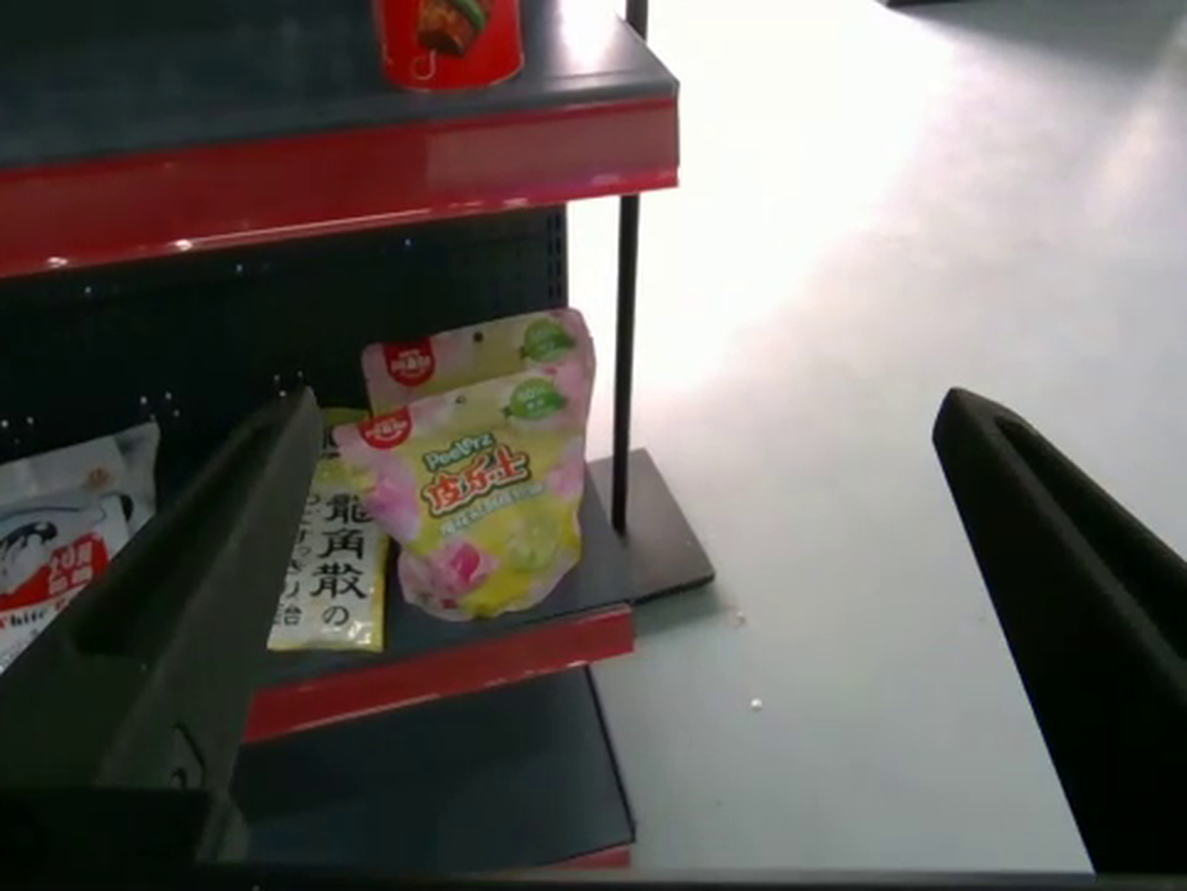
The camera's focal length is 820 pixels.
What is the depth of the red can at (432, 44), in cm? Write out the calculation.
True size ~ 6.0 cm
Edge pixels: (382, 44), (520, 44)
Apparent size = 520 - 382 = 138 px
Depth = focal length * true size / apparent size = 820 * 6.0 / 138 = 35.7 cm
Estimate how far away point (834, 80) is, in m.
2.424
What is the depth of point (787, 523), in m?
1.357
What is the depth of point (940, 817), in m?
1.058
